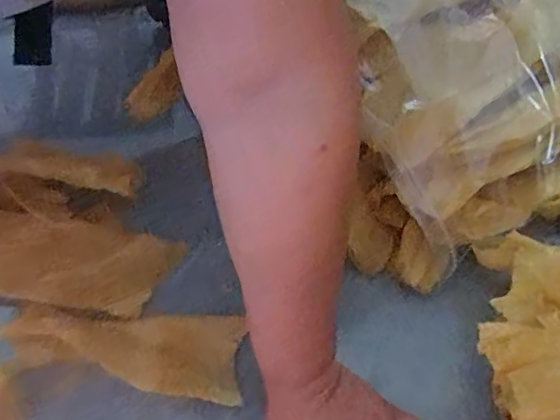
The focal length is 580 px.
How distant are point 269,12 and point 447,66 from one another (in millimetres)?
285

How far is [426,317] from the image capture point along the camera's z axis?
0.480m

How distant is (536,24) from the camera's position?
1.817ft

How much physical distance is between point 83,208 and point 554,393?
1.376 ft

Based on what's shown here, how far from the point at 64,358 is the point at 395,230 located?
29.1cm

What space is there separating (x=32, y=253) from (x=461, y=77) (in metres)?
0.411

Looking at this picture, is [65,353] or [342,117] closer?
[342,117]

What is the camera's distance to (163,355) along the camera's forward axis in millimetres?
457

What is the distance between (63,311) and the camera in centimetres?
49.1

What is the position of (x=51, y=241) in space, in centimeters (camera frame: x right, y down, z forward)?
(-20.9, 2.9, 52.3)

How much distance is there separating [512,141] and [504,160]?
0.74 inches

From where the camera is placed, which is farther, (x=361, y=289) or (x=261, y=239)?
(x=361, y=289)

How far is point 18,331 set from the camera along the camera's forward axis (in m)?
0.468

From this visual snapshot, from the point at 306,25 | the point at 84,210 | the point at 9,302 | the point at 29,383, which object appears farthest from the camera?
the point at 84,210

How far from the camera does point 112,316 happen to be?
49.0 cm

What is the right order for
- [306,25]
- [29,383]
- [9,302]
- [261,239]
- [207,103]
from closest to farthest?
[306,25] → [207,103] → [261,239] → [29,383] → [9,302]

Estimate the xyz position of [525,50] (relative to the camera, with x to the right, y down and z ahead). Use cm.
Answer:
(21.6, -14.0, 51.3)

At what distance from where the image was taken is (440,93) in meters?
0.498

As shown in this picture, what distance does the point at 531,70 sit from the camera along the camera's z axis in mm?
513

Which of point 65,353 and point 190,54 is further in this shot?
point 65,353

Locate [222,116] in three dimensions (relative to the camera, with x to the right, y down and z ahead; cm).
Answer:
(-3.1, -5.1, 31.4)

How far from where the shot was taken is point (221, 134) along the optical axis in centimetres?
32.5

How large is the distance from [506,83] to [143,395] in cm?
39.8
